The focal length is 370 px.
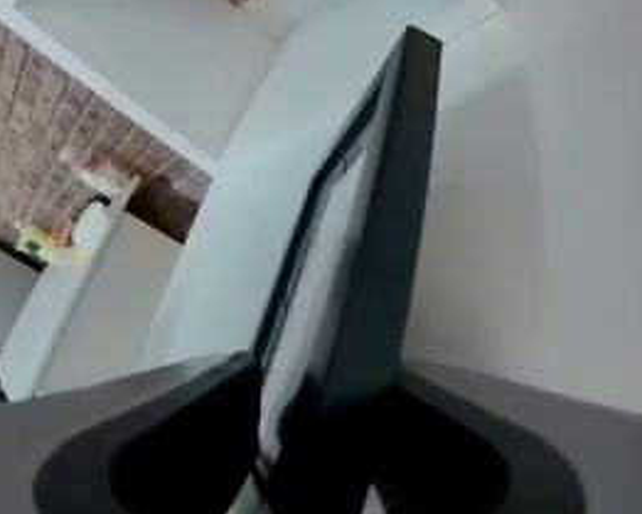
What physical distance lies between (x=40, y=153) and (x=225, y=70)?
915mm

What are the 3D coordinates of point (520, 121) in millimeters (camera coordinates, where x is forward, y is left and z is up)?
(139, -85, 54)

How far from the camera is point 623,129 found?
0.346 feet

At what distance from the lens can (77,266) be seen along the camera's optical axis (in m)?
0.806

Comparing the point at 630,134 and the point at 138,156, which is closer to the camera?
the point at 630,134

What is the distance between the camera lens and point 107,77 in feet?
0.846

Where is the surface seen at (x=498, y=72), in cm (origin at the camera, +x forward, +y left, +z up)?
(15.6, -8.8, 8.6)

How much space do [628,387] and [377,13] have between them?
0.297 meters

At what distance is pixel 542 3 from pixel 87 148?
1024 mm

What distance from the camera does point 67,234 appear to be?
1215 mm

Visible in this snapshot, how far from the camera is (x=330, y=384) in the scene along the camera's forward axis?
0.305 ft

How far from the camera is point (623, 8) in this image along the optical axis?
0.114 meters

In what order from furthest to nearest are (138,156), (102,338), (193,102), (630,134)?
(138,156), (102,338), (193,102), (630,134)

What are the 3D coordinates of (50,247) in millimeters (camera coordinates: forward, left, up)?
(1359, 1125, -5)

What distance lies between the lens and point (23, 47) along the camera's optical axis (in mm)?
567

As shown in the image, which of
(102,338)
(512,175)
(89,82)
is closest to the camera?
(512,175)

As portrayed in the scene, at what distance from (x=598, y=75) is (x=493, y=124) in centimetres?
4.9

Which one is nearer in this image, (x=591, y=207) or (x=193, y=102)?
(x=591, y=207)

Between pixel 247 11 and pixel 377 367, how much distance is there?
465 millimetres

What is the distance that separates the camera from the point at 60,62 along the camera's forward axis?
0.807 ft

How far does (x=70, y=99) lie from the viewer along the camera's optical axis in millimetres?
692

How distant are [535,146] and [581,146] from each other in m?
0.019
